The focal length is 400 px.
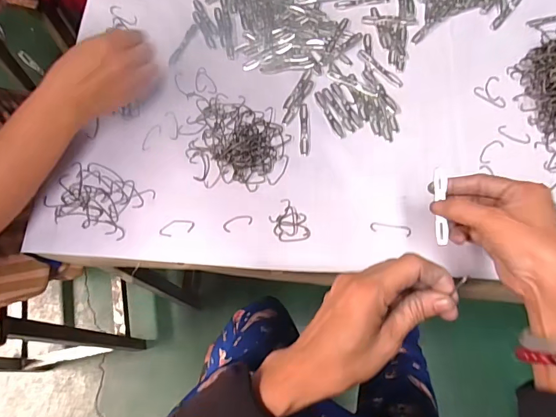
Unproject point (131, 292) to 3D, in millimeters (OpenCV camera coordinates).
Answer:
(-402, 231, 1099)

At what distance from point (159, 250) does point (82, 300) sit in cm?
90.9

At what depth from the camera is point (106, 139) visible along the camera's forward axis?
494 mm

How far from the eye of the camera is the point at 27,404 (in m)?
1.093

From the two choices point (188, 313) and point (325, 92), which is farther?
point (188, 313)

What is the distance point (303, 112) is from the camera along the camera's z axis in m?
0.496

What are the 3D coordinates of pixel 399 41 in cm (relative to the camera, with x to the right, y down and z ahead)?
(15.7, -21.5, 52.9)

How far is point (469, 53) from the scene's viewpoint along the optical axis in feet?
1.720

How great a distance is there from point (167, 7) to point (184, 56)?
9.0 cm

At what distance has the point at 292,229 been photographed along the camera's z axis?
446 mm

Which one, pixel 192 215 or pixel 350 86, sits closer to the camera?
pixel 192 215

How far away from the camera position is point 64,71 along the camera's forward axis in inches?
15.88

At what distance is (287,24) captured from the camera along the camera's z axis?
531 millimetres

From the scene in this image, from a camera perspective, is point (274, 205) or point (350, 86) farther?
point (350, 86)

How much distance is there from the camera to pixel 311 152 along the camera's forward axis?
480 millimetres

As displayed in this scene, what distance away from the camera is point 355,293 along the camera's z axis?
0.265 metres

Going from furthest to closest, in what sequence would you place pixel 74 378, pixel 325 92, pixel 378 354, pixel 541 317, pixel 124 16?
1. pixel 74 378
2. pixel 124 16
3. pixel 325 92
4. pixel 541 317
5. pixel 378 354

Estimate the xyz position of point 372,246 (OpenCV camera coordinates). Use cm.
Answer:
(10.1, 4.1, 43.5)

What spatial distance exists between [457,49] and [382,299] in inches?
16.01

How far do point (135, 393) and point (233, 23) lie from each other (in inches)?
39.64

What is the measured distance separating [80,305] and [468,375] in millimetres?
1072

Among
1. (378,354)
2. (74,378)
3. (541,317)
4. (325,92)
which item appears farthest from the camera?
(74,378)

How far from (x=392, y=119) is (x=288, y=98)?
12.8 cm
